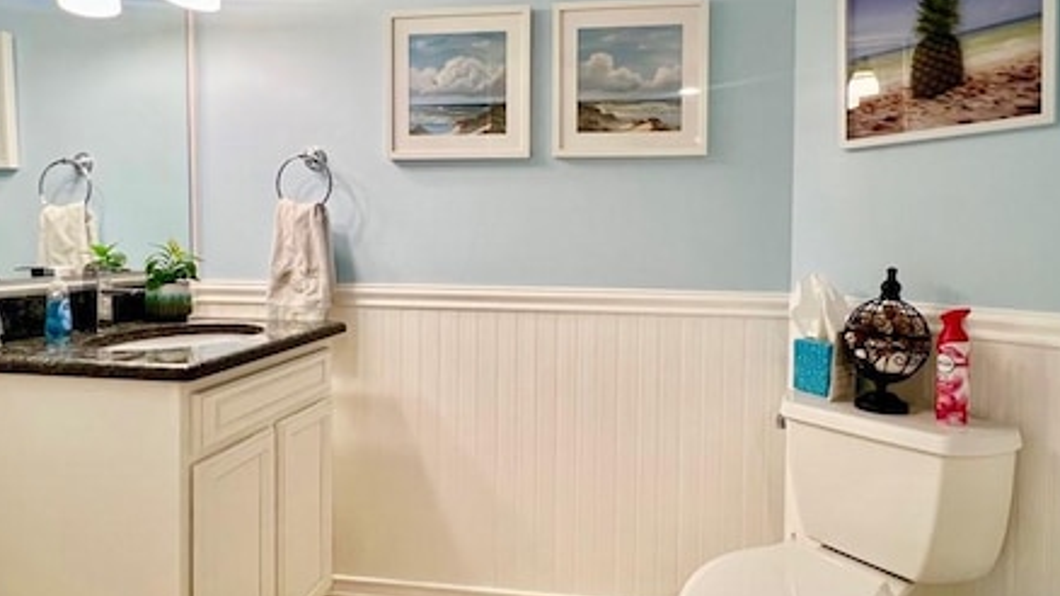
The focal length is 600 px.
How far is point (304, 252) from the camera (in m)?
1.897
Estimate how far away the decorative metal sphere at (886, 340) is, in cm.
141.6
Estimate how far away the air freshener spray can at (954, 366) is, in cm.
133.8
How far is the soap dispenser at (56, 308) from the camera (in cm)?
149.8
